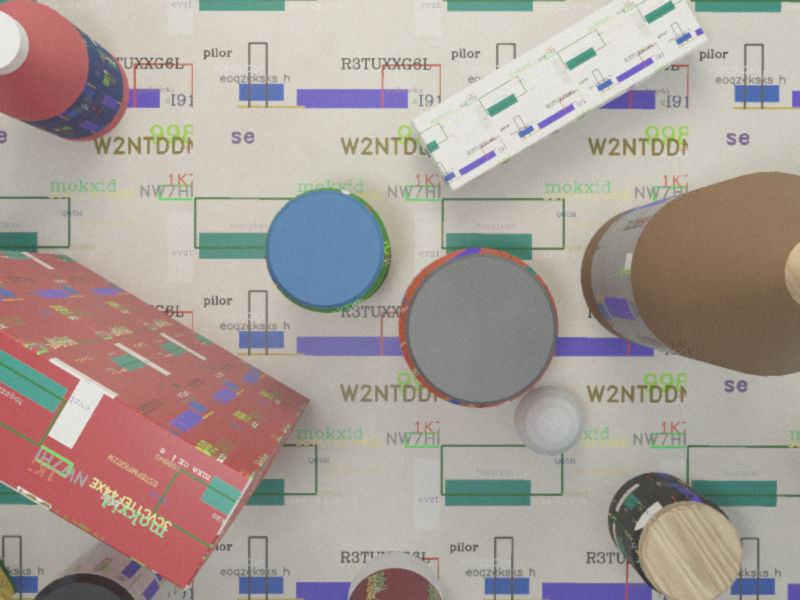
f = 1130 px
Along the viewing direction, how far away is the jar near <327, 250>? 579 millimetres or so.
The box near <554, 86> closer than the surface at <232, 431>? no
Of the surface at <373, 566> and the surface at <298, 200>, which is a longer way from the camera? The surface at <373, 566> is the more distant one.
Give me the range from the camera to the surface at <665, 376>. That's 717 millimetres.
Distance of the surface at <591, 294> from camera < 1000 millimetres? yes
